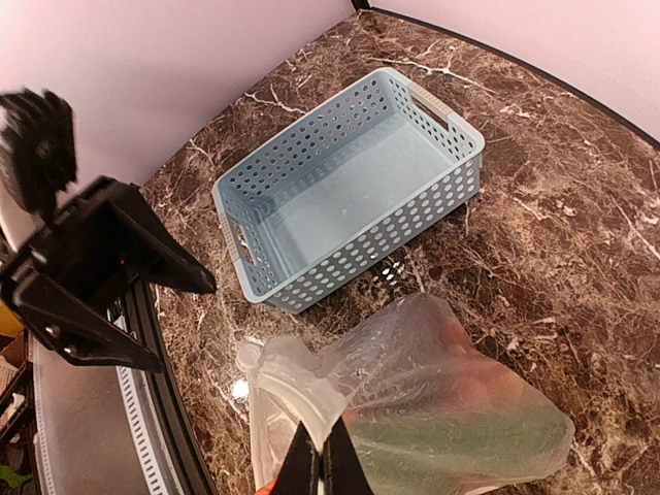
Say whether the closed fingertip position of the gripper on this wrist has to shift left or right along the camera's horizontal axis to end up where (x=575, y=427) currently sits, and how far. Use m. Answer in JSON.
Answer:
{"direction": "right", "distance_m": 0.236}

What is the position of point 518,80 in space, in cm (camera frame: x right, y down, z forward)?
(29.3, -24.8, 42.8)

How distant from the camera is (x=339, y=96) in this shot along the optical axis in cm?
44.2

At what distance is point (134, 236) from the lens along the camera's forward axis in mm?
188

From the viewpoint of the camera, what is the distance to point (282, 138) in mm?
457

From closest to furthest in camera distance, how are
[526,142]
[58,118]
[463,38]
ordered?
[58,118], [526,142], [463,38]

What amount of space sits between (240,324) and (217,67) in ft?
1.835

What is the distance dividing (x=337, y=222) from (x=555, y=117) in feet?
1.090

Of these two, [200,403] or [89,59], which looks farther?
[89,59]

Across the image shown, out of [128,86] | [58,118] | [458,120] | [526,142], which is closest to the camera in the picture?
[58,118]

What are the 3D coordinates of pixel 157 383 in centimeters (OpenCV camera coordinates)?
(-24.6, 20.4, 46.9)

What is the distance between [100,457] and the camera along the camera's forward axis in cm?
45.1

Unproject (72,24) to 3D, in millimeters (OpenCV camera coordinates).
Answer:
(-481, -435, 472)

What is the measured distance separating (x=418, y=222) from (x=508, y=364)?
0.177m

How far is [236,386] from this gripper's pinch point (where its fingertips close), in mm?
356

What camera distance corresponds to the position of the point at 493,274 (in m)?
0.339

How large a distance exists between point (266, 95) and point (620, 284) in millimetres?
681

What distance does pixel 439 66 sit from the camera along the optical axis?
0.505 m

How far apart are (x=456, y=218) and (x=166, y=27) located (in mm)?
653

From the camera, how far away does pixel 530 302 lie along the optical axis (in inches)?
12.19

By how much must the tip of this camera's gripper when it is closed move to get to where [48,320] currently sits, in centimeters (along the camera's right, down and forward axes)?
(-13.4, -1.7, 4.2)

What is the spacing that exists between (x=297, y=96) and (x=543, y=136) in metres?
0.439

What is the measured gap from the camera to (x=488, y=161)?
1.303 feet

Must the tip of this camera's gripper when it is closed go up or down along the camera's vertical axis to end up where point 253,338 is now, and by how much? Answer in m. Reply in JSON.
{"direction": "down", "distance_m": 0.063}

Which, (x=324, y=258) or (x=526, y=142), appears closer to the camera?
(x=324, y=258)

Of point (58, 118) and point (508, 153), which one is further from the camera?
point (508, 153)

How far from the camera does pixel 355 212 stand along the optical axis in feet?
1.468
